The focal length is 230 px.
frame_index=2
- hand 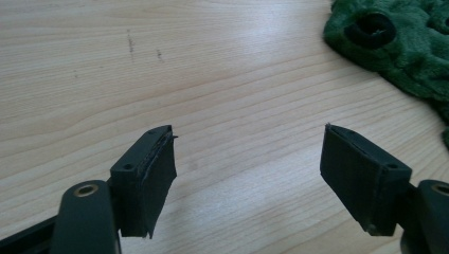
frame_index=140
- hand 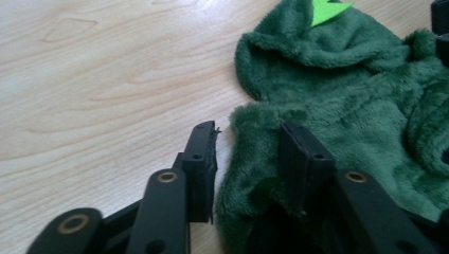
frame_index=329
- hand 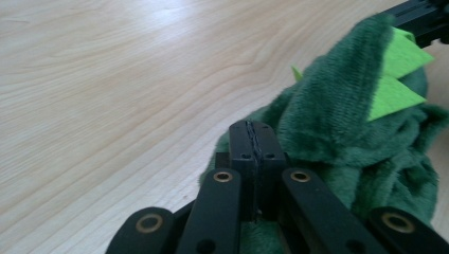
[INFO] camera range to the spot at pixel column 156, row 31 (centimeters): 22.6
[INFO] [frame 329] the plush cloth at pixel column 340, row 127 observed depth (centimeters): 10.9
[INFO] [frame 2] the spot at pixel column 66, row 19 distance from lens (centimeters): 20.4
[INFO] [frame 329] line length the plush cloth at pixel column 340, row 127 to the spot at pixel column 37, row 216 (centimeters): 18.2
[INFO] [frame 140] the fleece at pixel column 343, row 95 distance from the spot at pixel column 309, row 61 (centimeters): 2.6
